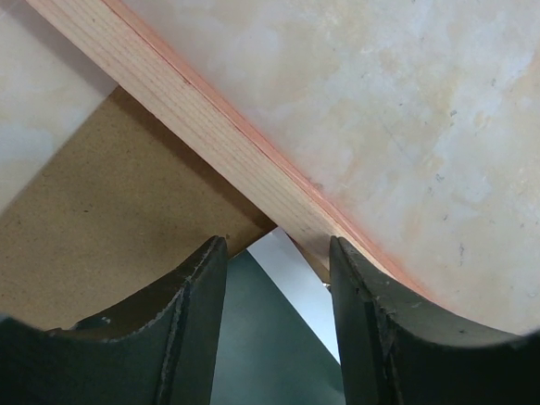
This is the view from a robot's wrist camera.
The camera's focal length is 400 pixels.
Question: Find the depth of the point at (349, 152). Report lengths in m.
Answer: Around 0.165m.

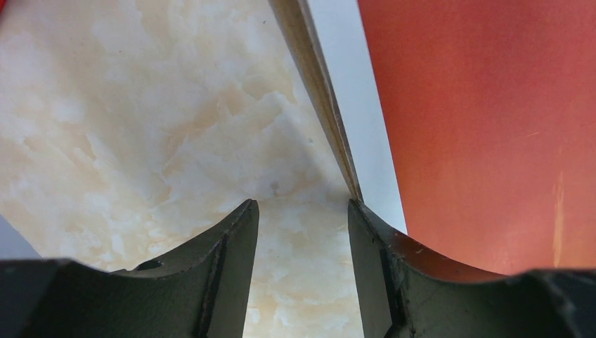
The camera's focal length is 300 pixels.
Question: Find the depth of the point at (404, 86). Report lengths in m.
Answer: Around 0.127m.

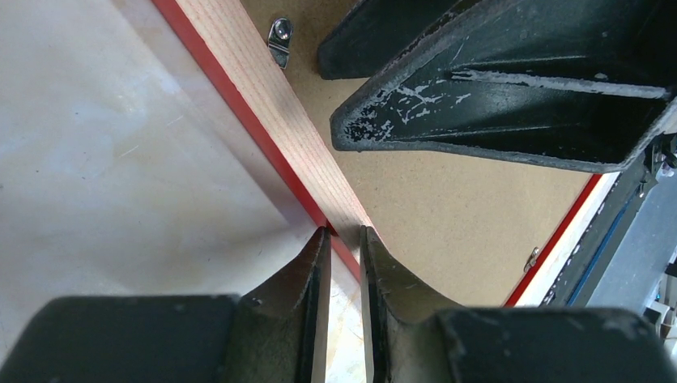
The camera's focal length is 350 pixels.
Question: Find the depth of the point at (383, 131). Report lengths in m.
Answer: Around 0.096m.

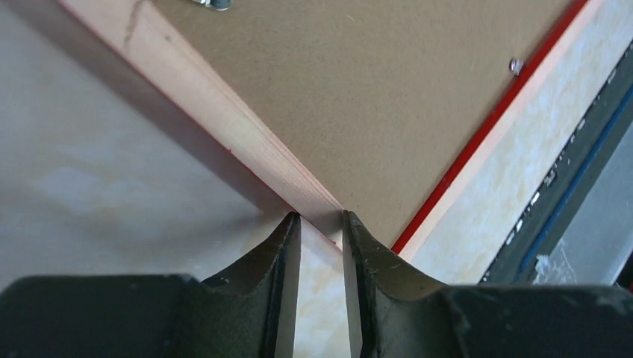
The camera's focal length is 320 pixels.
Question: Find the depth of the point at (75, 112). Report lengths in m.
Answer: Around 0.099m.

